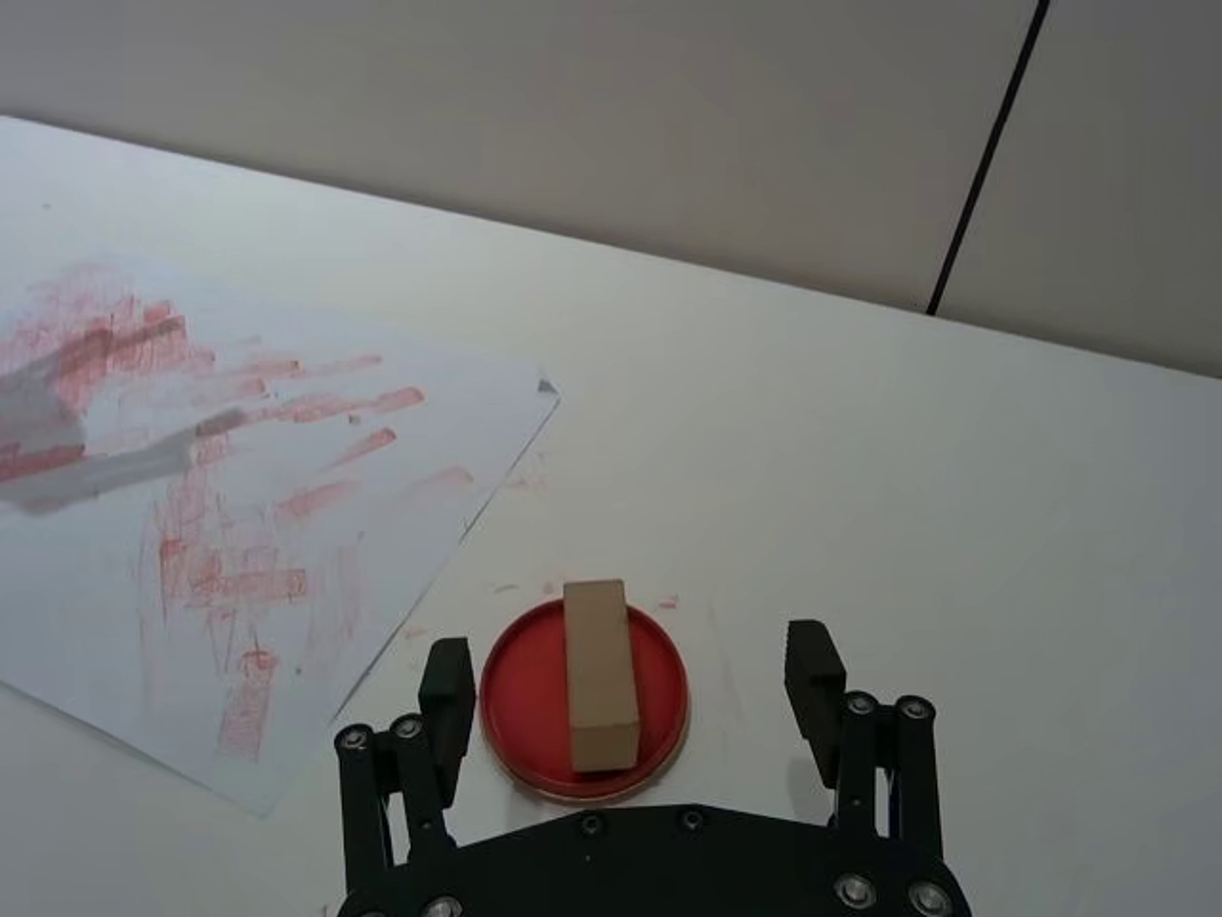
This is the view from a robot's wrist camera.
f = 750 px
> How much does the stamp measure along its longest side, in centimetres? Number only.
5.7
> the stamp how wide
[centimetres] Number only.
2.0
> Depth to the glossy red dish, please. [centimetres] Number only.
24.2
